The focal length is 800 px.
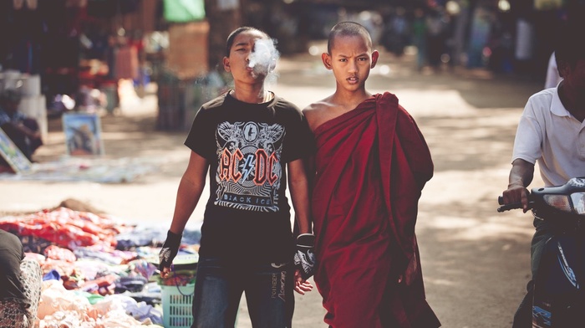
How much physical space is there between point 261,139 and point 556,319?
1394 mm

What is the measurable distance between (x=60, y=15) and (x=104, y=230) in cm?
708

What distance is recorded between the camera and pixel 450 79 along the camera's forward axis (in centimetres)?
2369

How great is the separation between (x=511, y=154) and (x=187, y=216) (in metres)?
8.06

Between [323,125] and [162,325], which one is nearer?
[323,125]

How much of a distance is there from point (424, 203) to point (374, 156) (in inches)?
186

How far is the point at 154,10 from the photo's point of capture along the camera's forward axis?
1669 centimetres

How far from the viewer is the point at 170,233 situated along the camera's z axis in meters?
3.55

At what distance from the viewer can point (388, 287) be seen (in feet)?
11.4

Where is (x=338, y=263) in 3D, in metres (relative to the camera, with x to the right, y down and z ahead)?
(0.20, 0.43, 3.48)

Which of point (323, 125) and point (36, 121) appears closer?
point (323, 125)

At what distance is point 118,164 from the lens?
1043 cm

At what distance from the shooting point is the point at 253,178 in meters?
3.43

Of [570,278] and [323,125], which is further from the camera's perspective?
[323,125]

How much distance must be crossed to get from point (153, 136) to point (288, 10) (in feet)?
104

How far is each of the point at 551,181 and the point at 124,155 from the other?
8.40 metres

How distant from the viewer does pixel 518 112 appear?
15.7 meters

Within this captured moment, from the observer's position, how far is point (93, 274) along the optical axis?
17.2ft

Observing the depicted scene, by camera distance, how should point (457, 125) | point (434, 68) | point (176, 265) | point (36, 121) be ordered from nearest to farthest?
point (176, 265) → point (36, 121) → point (457, 125) → point (434, 68)

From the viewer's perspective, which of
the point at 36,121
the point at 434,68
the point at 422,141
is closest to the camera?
the point at 422,141

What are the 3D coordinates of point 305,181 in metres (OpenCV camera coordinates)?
(0.06, 0.08, 3.57)

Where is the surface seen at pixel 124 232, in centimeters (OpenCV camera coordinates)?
(-133, 54, 632)

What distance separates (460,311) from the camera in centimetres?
508
